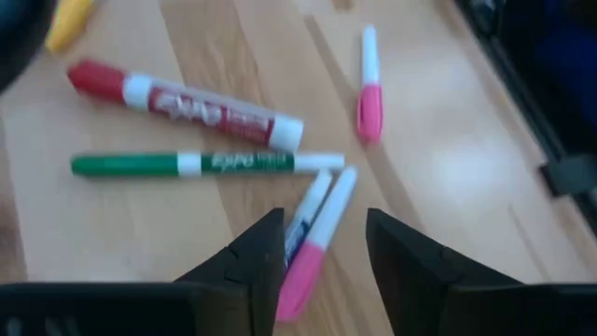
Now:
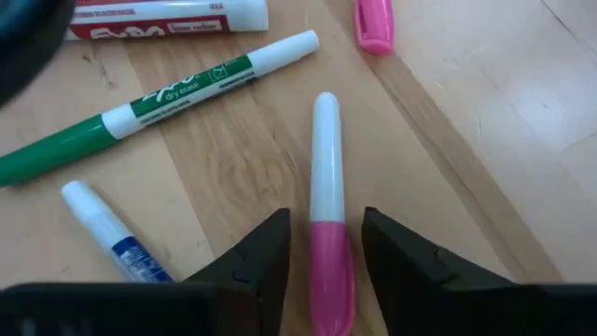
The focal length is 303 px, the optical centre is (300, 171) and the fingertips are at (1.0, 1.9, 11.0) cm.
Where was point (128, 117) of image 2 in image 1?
[196, 164]
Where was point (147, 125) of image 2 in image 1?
[207, 172]
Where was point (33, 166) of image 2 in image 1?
[111, 170]
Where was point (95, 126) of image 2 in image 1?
[170, 162]
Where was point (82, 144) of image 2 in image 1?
[158, 172]
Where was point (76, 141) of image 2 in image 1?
[153, 166]
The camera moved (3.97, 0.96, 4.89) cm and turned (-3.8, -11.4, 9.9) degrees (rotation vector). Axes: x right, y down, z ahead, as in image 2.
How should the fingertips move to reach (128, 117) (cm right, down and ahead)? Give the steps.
Same point in image 1: (196, 164)
Lens distortion: small
With the camera's turn undone = (196, 164) rotated by (3.8, 11.4, -9.9) degrees = (258, 157)
Disparity in x = 258 - 128 = 130 px
Pixels from centre = 258 - 300 = -42 px
Depth = (focal length * move right - pixels from centre * move ahead) / disparity = (303 * 3.97 - (-42) * 4.89) / 130 = (1202.91 - (-205.38)) / 130 = 1408.29 / 130 = 10.8 cm
Right of the camera = (x - centre x) * depth / focal length = (128 - 300) * 10.8 / 303 = -6.1 cm
Down from the camera = (y - centre y) * depth / focal length = (117 - 171) * 10.8 / 303 = -1.9 cm
From the fingertips = (right, down, depth) - fingertips = (-6.1, -1.9, 10.8) - (1.0, 1.9, 11.0) = (-7.1, -3.8, -0.2) cm
Between the fingers? no
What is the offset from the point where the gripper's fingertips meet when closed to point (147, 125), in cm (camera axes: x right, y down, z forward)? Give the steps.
Same point in image 1: (207, 172)
Lens distortion: small
With the camera's turn undone = (207, 172) rotated by (3.8, 11.4, -9.9) degrees = (269, 163)
Disparity in x = 269 - 147 = 122 px
Pixels from centre = 269 - 300 = -31 px
Depth = (focal length * move right - pixels from centre * move ahead) / disparity = (303 * 3.97 - (-31) * 4.89) / 122 = (1202.91 - (-151.59)) / 122 = 1354.5 / 122 = 11.1 cm
Right of the camera = (x - centre x) * depth / focal length = (147 - 300) * 11.1 / 303 = -5.6 cm
Down from the camera = (y - centre y) * depth / focal length = (125 - 171) * 11.1 / 303 = -1.7 cm
From the fingertips = (right, down, depth) - fingertips = (-5.6, -1.7, 11.1) - (1.0, 1.9, 11.0) = (-6.6, -3.6, 0.1) cm
Between the fingers? no
